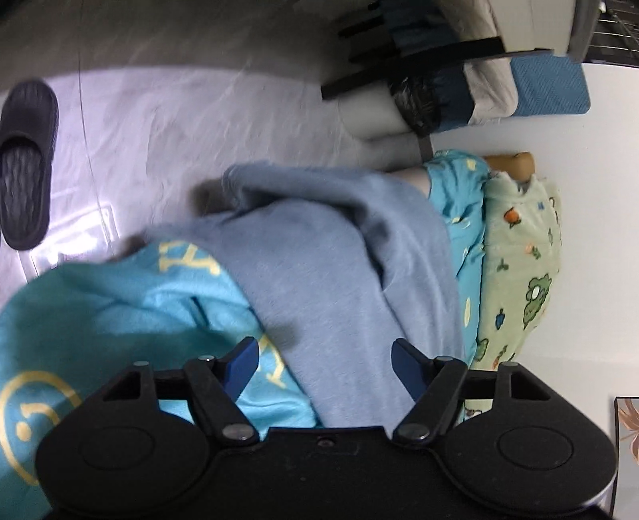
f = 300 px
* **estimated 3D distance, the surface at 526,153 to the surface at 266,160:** 102.2cm
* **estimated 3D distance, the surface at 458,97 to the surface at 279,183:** 73.5cm
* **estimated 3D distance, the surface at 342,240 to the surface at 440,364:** 17.9cm
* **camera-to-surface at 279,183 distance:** 34.4cm
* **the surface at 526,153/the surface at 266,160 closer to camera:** the surface at 266,160
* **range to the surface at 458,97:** 72.7cm
